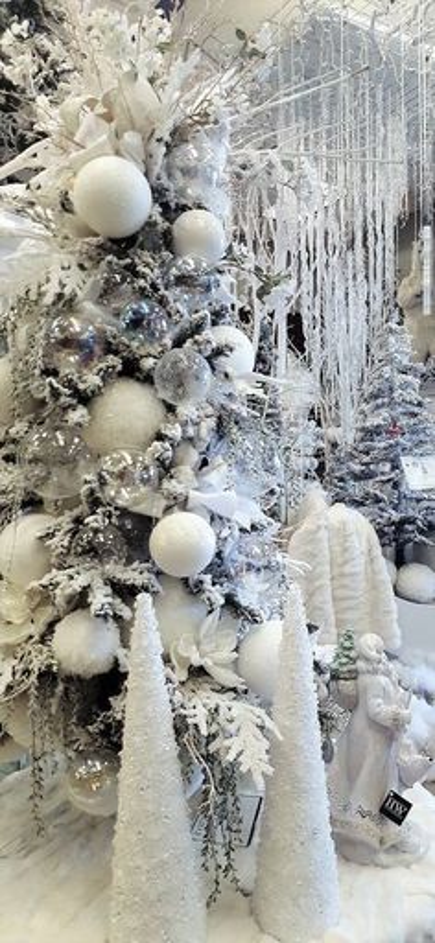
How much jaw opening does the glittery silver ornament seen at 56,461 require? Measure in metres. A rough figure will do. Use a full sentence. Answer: A grasp on the glittery silver ornament seen at 56,461 requires a jaw opening of about 0.11 metres.
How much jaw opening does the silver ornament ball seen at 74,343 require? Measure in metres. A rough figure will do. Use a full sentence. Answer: A grasp on the silver ornament ball seen at 74,343 requires a jaw opening of about 0.11 metres.
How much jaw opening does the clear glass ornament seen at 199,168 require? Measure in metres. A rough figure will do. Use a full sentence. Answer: A grasp on the clear glass ornament seen at 199,168 requires a jaw opening of about 0.12 metres.
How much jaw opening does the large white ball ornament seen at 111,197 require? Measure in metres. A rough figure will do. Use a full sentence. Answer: A grasp on the large white ball ornament seen at 111,197 requires a jaw opening of about 0.12 metres.
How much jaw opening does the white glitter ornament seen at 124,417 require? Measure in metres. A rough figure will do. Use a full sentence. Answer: A grasp on the white glitter ornament seen at 124,417 requires a jaw opening of about 0.12 metres.
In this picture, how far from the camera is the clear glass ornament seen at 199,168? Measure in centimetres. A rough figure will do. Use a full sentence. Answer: The clear glass ornament seen at 199,168 lies at roughly 181 centimetres from the camera.
